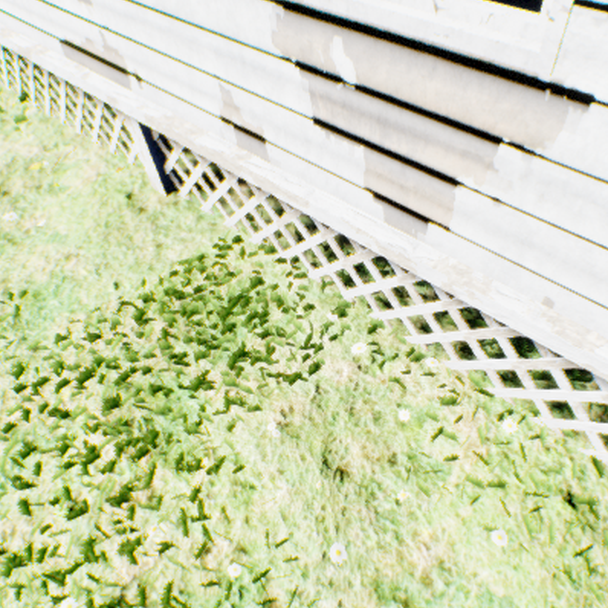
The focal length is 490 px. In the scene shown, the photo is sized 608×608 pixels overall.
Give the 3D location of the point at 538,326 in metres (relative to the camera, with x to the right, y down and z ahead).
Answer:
(0.99, 0.10, 2.01)

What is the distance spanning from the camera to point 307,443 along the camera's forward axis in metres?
2.74

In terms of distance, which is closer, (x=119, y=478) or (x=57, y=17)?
(x=119, y=478)

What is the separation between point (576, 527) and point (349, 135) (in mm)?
2234

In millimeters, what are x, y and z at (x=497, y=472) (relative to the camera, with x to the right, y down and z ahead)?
(1057, 925, 2545)

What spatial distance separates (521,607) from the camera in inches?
83.9

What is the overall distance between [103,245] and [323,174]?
2191 millimetres

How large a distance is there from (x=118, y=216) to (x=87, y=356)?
1439 millimetres

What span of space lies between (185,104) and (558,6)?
2334mm

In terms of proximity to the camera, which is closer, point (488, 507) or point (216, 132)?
point (488, 507)

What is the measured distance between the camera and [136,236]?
4056 millimetres

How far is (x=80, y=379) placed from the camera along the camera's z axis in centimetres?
312

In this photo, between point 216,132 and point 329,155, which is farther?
point 216,132

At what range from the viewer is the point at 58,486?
2695 mm

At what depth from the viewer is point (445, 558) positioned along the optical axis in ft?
7.55

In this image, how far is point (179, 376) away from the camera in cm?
309

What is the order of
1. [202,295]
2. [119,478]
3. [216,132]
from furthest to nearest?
[202,295]
[216,132]
[119,478]

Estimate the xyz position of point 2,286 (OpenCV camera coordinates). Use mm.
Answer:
(-2274, -113, 3832)

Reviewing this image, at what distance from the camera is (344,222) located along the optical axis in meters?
2.55

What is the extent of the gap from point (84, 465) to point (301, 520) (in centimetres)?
126

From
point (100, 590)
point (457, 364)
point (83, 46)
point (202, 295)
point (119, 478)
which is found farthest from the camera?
point (83, 46)

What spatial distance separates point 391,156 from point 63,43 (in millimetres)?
3079

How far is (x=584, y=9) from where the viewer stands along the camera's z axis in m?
1.38
